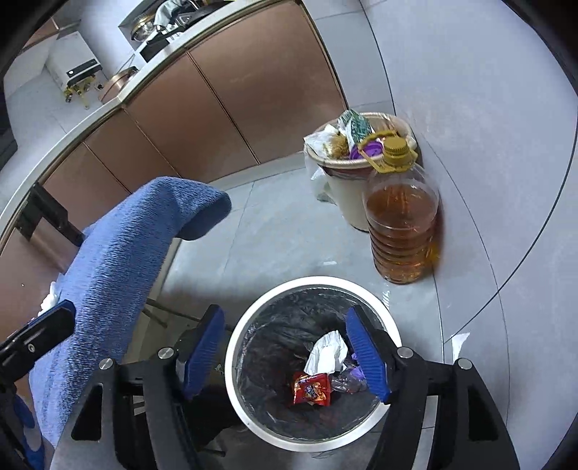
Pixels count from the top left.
the spot at pixel <156, 129> observed depth:
32.6 inches.
camera-to-red wrapper at <311, 389> distance:
13.7 inches.
front-most of the spot at pixel <432, 201>, the spot at pixel <448, 105>:
The spot at pixel <448, 105>.
closer to camera (the spot at pixel <163, 368> vs the spot at pixel <255, 291>):
The spot at pixel <163, 368>.
the spot at pixel <151, 223> depth (from camera):
11.0 inches.
the spot at pixel <351, 118> observed depth:
19.8 inches.
est. distance the spot at pixel <156, 129> to the red wrapper at <311, 389>:
46.5 inches.
distance the spot at pixel <448, 105> to the spot at pixel <151, 223>:
17.9 inches.
